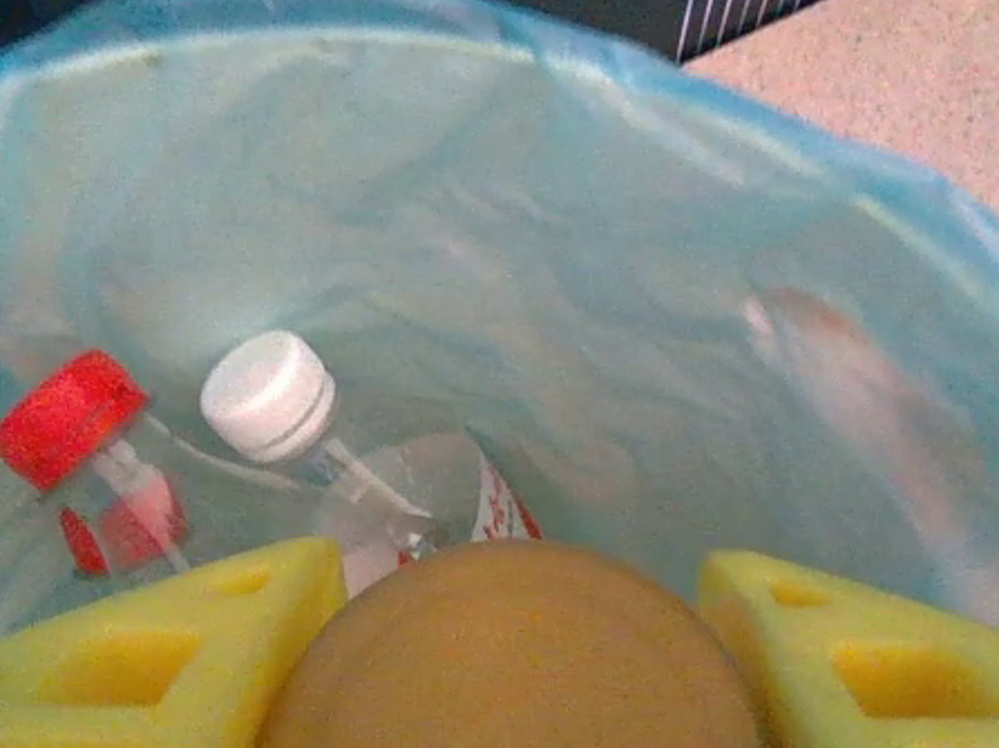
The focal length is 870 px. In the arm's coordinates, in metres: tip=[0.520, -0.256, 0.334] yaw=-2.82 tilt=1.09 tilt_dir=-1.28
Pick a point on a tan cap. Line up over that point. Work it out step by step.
Tan cap: pixel (508, 675)
Spot straight below the gripper: (516, 592)
Gap right in the picture: about -0.002 m
Gap up in the picture: about -0.012 m
Picture right, in the arm's axes = (cos(yaw), sin(yaw)) = (cos(-2.82), sin(-2.82)) = (-0.949, -0.316)
Picture up, in the arm's axes = (-sin(yaw), cos(yaw)) = (0.316, -0.949)
Move = gap right * picture right + gap up * picture up = -0.002 * (-0.949, -0.316) + (-0.012) * (0.316, -0.949) = (-0.002, 0.012) m
Goal = tip + move = (0.520, -0.256) + (-0.002, 0.012) = (0.518, -0.244) m
Length of the move = sqrt((-0.002)^2 + 0.012^2) = 0.012 m
Already lined up (within 0.02 m)? 0.012 < 0.02, so yes
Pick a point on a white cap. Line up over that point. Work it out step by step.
White cap: pixel (269, 396)
Spot straight below the gripper: (516, 592)
Gap right in the picture: about -0.059 m
Gap up in the picture: about 0.077 m
Picture right, in the arm's axes = (cos(yaw), sin(yaw)) = (cos(-2.82), sin(-2.82)) = (-0.949, -0.316)
Picture up, in the arm's axes = (-sin(yaw), cos(yaw)) = (0.316, -0.949)
Move = gap right * picture right + gap up * picture up = -0.059 * (-0.949, -0.316) + 0.077 * (0.316, -0.949) = (0.080, -0.054) m
Goal = tip + move = (0.520, -0.256) + (0.080, -0.054) = (0.600, -0.310) m
Length of the move = sqrt(0.080^2 + (-0.054)^2) = 0.097 m
Already lined up (within 0.02 m)? 0.097 >= 0.02, so no
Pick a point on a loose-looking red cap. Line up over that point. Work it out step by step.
Loose-looking red cap: pixel (65, 418)
Spot straight below the gripper: (516, 592)
Gap right in the picture: about -0.092 m
Gap up in the picture: about 0.055 m
Picture right, in the arm's axes = (cos(yaw), sin(yaw)) = (cos(-2.82), sin(-2.82)) = (-0.949, -0.316)
Picture up, in the arm's axes = (-sin(yaw), cos(yaw)) = (0.316, -0.949)
Move = gap right * picture right + gap up * picture up = -0.092 * (-0.949, -0.316) + 0.055 * (0.316, -0.949) = (0.105, -0.023) m
Goal = tip + move = (0.520, -0.256) + (0.105, -0.023) = (0.625, -0.279) m
Length of the move = sqrt(0.105^2 + (-0.023)^2) = 0.107 m
Already lined up (within 0.02 m)? 0.107 >= 0.02, so no
